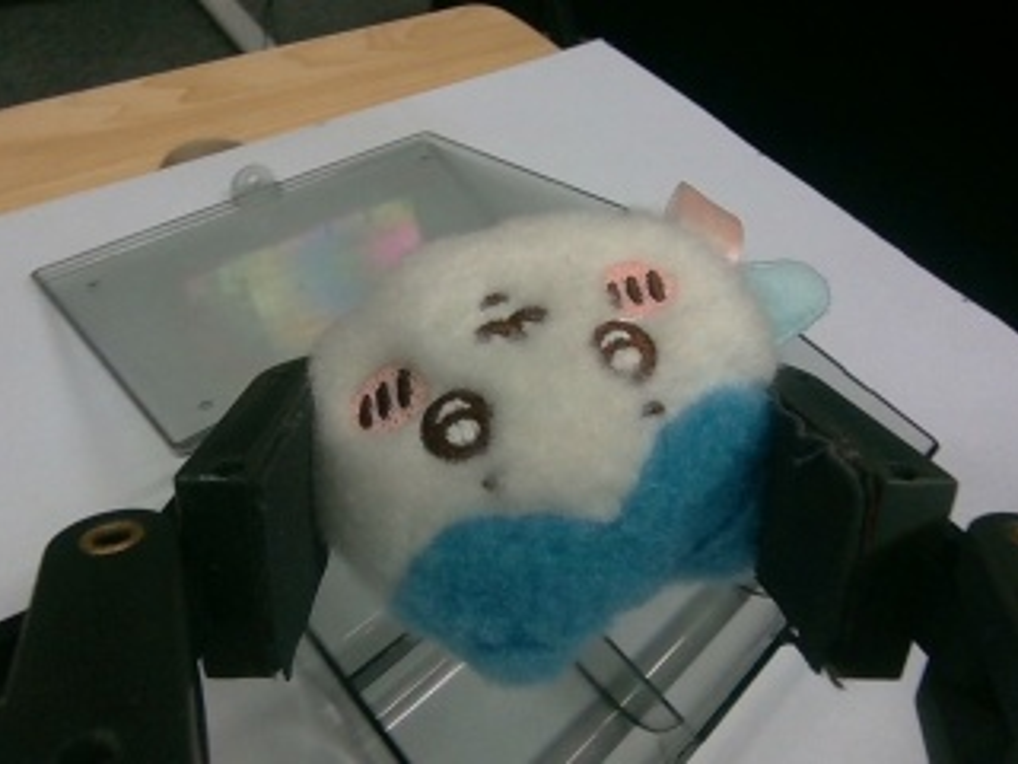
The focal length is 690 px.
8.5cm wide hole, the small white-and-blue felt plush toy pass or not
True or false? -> True.
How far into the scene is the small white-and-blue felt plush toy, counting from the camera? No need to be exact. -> 7cm.
